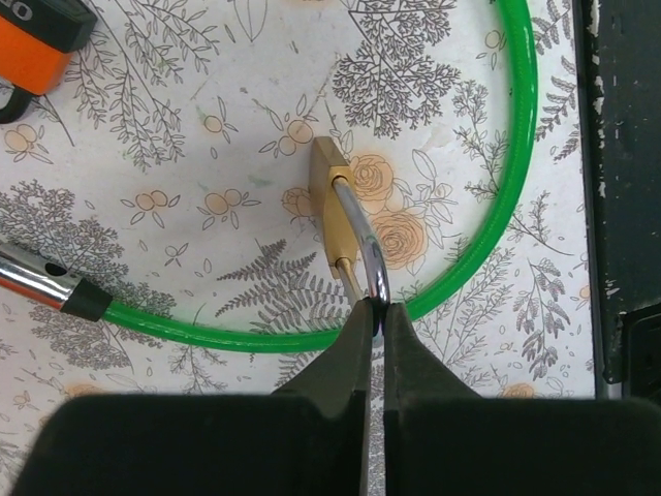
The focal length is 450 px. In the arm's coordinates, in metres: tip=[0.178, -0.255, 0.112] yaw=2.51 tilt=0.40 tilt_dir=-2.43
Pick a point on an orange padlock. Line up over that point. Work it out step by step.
Orange padlock: at (19, 36)
Going straight down, the gripper lands at: (364, 196)
Gap right in the image ≈ -0.135 m
Gap up in the image ≈ 0.080 m
Image right, in the arm's axes = (cos(yaw), sin(yaw)) = (cos(2.51), sin(2.51)) = (-0.807, 0.590)
Image up, in the arm's axes = (-sin(yaw), cos(yaw)) = (-0.590, -0.807)
Move = gap right * image right + gap up * image up = -0.135 * (-0.807, 0.590) + 0.080 * (-0.590, -0.807) = (0.062, -0.144) m
Goal = tip + move = (0.178, -0.255) + (0.062, -0.144) = (0.240, -0.399) m
Length of the move = sqrt(0.062^2 + (-0.144)^2) = 0.157 m
Lined up to begin with (within 0.02 m)? 0.157 >= 0.02, so no
